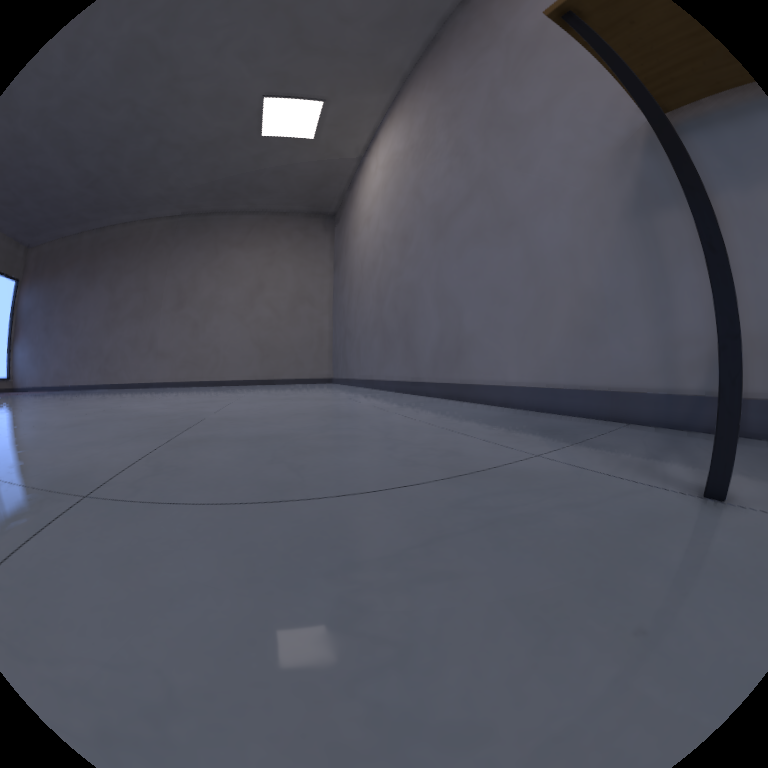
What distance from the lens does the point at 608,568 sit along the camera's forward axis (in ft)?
0.40

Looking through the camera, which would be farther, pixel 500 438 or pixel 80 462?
pixel 500 438

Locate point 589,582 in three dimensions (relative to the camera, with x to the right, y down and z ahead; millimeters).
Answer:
(125, 121, 115)

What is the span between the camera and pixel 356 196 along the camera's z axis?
288.6 cm

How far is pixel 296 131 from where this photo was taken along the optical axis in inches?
82.22

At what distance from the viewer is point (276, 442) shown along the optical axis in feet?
1.70

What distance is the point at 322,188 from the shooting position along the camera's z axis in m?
3.27

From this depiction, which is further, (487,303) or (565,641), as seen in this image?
(487,303)

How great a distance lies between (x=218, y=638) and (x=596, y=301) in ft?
3.01

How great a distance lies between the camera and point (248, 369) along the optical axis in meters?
3.73

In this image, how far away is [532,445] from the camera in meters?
0.45

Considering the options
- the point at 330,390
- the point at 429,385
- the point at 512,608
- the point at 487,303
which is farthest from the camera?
the point at 330,390

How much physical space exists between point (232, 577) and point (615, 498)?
33.9 cm

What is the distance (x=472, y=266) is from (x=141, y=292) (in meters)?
4.49

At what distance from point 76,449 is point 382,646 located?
62.1cm

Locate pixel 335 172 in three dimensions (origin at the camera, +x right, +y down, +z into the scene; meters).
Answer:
(-0.612, -2.669, 2.938)

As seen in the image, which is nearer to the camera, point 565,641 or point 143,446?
point 565,641

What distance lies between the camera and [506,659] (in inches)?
3.10

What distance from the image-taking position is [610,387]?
596mm

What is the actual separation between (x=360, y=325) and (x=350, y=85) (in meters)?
2.38

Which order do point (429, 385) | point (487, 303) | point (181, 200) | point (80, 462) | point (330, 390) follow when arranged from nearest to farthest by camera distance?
point (80, 462) < point (487, 303) < point (429, 385) < point (330, 390) < point (181, 200)

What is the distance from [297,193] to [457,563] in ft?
14.45

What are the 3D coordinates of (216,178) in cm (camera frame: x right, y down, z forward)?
(-214.9, -263.6, 260.7)
